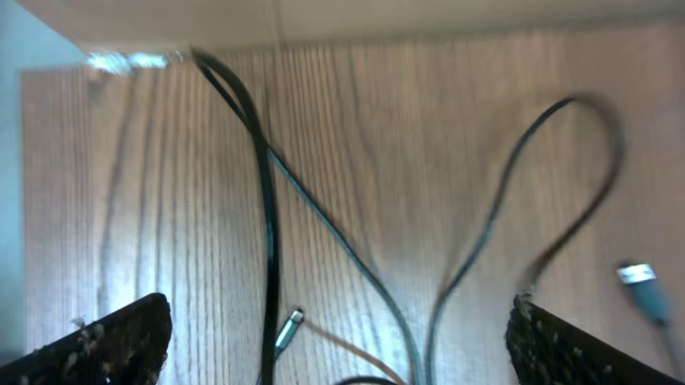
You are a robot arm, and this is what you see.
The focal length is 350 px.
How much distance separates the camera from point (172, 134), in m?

0.268 meters

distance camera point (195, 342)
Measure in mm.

255 millimeters

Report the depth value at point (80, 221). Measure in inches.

10.3 inches

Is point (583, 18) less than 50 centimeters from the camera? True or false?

true

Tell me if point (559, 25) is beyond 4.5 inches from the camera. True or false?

true

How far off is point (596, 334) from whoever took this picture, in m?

0.264 meters

